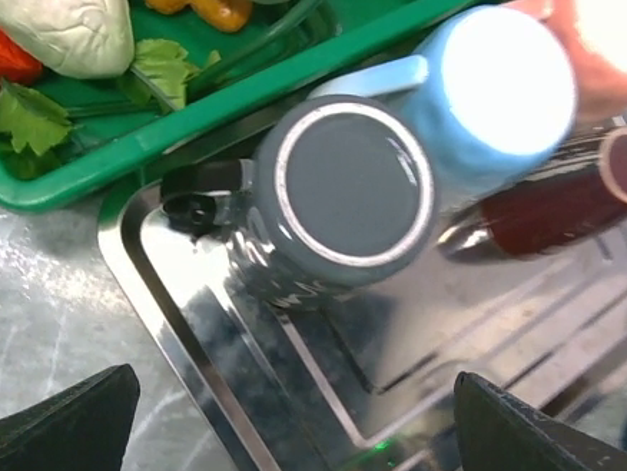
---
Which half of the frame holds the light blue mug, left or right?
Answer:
right
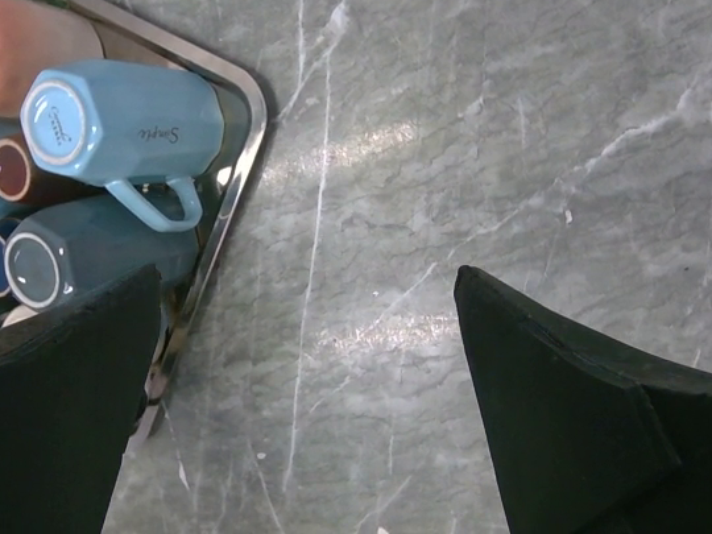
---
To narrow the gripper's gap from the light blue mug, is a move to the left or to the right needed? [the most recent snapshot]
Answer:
left
